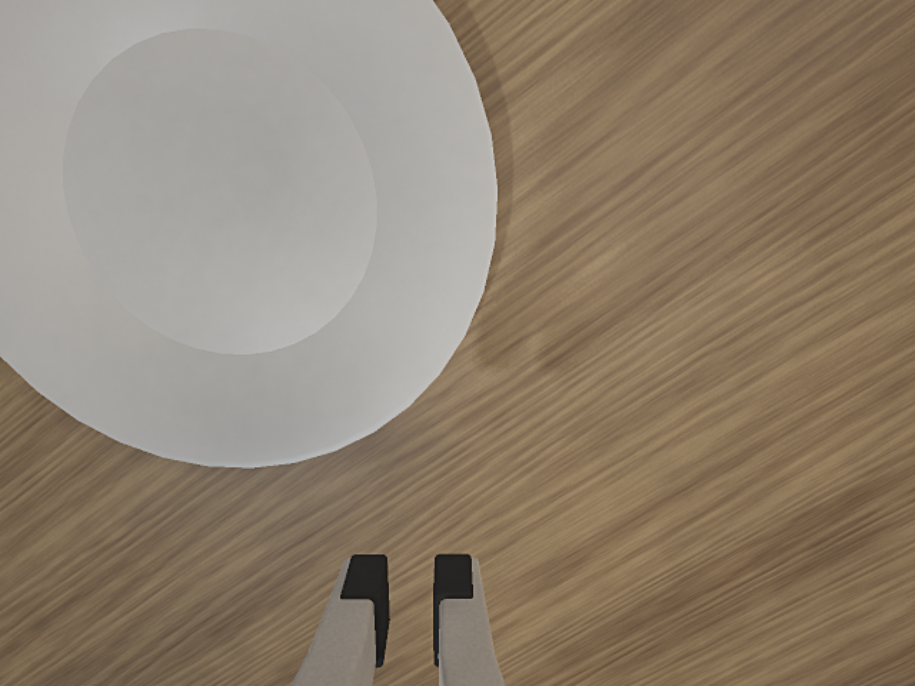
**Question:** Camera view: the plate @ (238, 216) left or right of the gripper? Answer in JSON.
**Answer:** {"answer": "left"}

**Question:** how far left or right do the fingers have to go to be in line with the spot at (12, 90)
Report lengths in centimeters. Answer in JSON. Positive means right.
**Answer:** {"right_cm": -14.2}

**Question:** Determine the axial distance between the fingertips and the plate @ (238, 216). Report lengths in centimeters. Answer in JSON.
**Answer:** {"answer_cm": 8.9}

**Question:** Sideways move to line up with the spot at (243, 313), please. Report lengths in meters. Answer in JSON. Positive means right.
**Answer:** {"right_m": -0.072}

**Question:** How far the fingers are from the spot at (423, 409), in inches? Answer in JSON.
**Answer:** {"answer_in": 3.7}

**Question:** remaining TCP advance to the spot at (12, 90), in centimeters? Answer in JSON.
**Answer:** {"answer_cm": 8.5}

